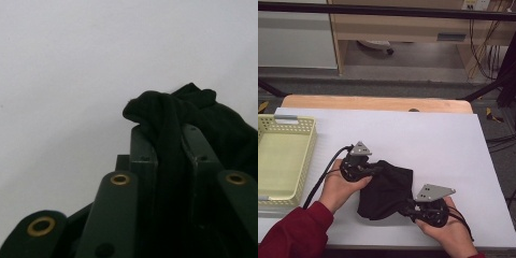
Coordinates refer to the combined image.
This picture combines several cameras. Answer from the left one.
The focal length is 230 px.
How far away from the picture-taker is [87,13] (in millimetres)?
264

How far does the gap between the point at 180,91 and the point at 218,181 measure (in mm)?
152

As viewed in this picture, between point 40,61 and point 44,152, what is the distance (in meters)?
0.093

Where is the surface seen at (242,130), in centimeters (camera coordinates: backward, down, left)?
(-17.3, 0.1, -8.6)

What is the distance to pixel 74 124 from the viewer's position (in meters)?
0.186

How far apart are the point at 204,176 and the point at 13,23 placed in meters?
0.251

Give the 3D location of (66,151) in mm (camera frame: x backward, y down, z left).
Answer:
(-174, 16, 46)

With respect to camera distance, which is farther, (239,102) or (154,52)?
(154,52)

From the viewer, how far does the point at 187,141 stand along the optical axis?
9.1cm

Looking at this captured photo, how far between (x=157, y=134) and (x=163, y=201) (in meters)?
0.031

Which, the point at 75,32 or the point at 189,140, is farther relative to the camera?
the point at 75,32

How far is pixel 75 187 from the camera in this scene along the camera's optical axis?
0.160m

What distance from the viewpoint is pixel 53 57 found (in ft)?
0.728

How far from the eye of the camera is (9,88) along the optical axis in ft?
0.649

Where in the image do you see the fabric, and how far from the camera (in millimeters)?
(163,114), 119 millimeters

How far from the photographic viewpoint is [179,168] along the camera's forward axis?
0.087 metres

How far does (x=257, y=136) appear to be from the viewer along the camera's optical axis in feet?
0.577

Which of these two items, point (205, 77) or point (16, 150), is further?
point (205, 77)
